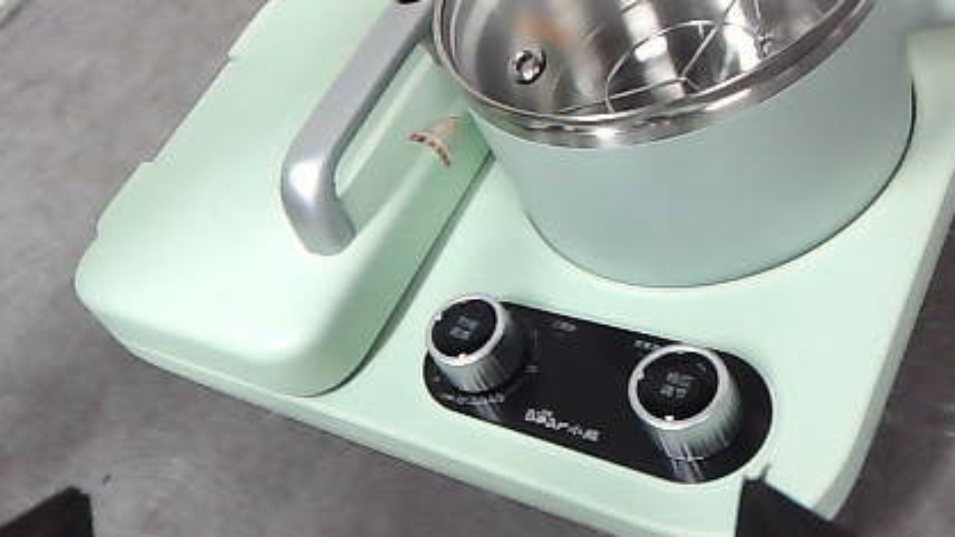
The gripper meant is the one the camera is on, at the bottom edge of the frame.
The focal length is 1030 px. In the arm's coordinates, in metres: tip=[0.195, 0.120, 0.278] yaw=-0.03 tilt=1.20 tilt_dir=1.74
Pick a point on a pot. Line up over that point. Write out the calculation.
Pot: at (672, 23)
Spot straight below the gripper: below the picture
Offset right in the picture ≈ 0.041 m
Offset up in the picture ≈ 0.246 m
Picture right, in the arm's axes = (cos(yaw), sin(yaw)) = (cos(-0.03), sin(-0.03)) = (1.000, -0.030)
Picture up, in the arm's axes = (-sin(yaw), cos(yaw)) = (0.030, 1.000)
Move = offset right × picture right + offset up × picture up = 0.041 × (1.000, -0.030) + 0.246 × (0.030, 1.000) = (0.048, 0.245) m
New position = tip + move = (0.195, 0.120) + (0.048, 0.245) = (0.243, 0.365) m
Length of the move = √(0.048² + 0.245²) = 0.250 m
Already lined up (within 0.02 m)? 0.250 ≥ 0.02, so no
